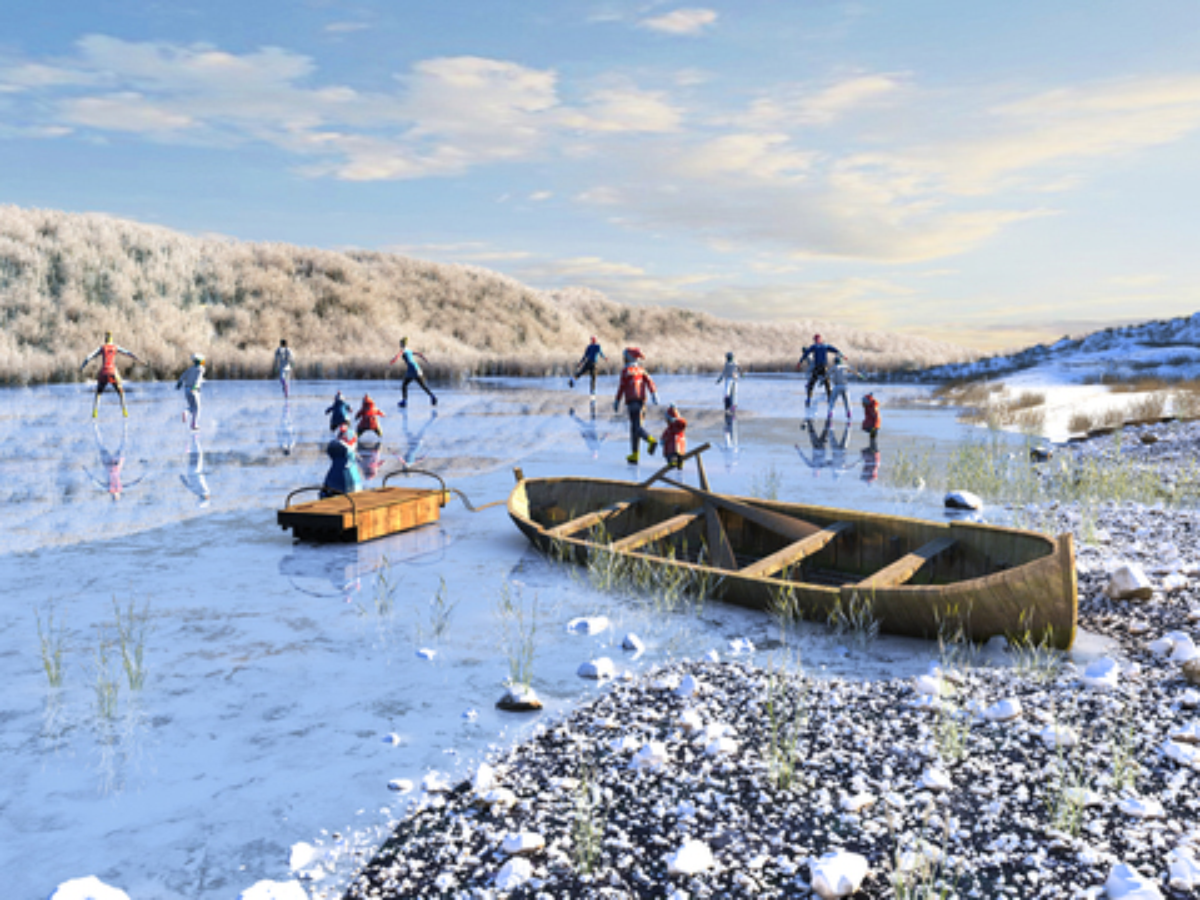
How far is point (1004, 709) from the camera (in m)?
4.312
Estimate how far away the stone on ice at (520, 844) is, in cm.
324.8
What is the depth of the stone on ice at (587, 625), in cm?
585.5
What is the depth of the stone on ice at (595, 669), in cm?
503.1
